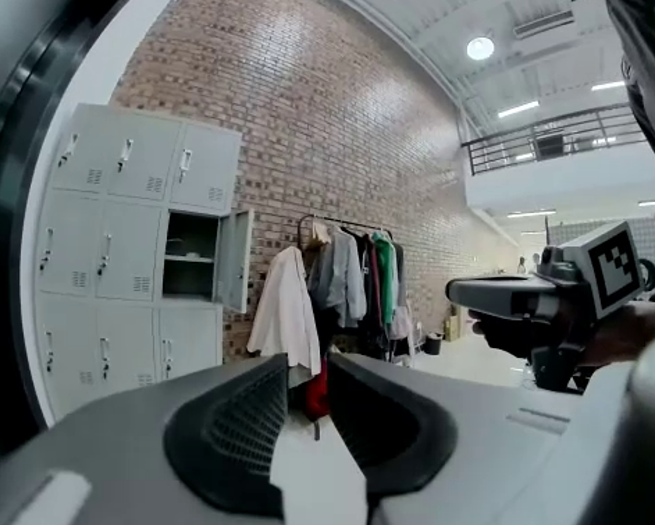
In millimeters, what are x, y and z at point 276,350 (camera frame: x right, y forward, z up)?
(-302, 1184, -528)

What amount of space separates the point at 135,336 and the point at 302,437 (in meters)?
1.196

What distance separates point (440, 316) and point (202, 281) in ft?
11.332

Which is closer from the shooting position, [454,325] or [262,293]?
[262,293]

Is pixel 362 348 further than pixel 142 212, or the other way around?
pixel 362 348

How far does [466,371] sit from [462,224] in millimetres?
2959

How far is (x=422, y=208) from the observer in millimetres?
2894

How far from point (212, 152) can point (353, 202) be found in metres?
1.446

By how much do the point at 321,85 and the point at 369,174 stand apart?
1.113 m

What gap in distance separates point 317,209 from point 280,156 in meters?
0.550

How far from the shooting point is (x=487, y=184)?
3976mm

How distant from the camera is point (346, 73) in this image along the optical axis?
2065 mm

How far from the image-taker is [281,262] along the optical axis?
1.333 metres

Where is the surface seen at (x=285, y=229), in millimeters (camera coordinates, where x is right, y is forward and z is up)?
(-328, 1616, 264)

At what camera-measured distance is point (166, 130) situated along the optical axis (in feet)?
2.425

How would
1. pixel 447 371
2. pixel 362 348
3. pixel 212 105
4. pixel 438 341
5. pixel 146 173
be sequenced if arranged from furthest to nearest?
pixel 438 341 → pixel 447 371 → pixel 362 348 → pixel 212 105 → pixel 146 173

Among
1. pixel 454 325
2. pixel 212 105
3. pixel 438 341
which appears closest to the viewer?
pixel 212 105

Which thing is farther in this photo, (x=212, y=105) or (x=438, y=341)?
(x=438, y=341)

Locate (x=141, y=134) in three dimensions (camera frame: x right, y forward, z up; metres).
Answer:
(-0.865, 0.670, 0.598)

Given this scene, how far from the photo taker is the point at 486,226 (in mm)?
5320

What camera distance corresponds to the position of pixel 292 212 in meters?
1.652

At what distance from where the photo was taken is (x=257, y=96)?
4.686ft

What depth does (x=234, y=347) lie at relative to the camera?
137.2 centimetres
